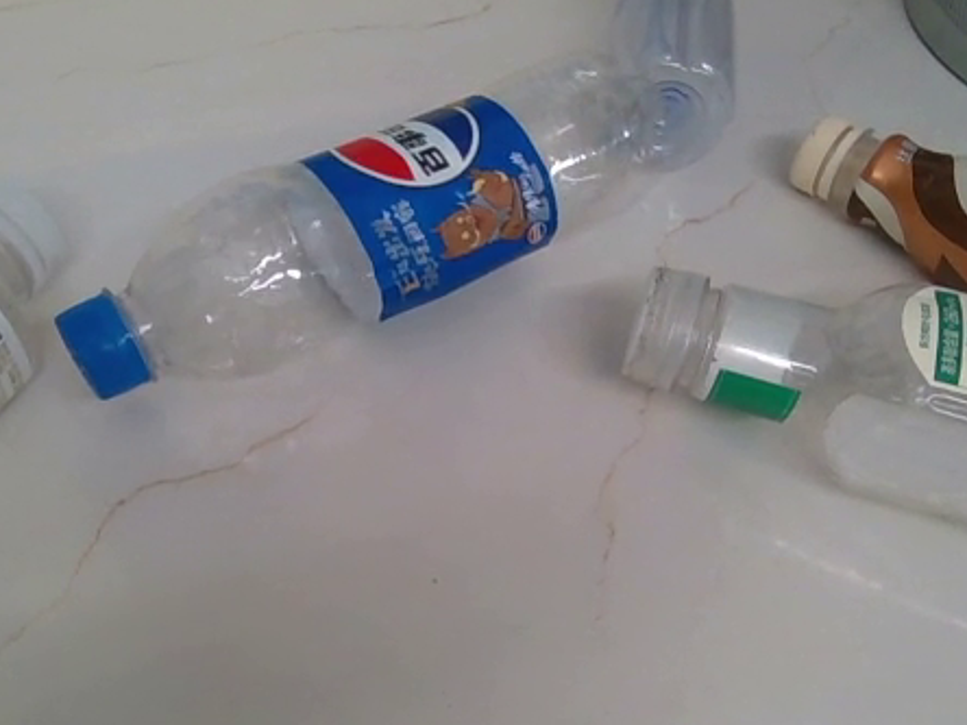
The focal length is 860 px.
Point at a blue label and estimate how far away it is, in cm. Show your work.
Pixel: (447, 197)
Opposite edges: (405, 122), (478, 275)
Span in pixels = √((478 − 405)² + (275 − 122)²) = 170 px
Real span ≈ 5.9 cm
Distance from the camera = focal length × real span / span in pixels = 860 × 5.9 / 170 = 29.8 cm
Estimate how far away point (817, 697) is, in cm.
25.7
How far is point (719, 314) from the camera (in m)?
0.28
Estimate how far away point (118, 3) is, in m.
0.41
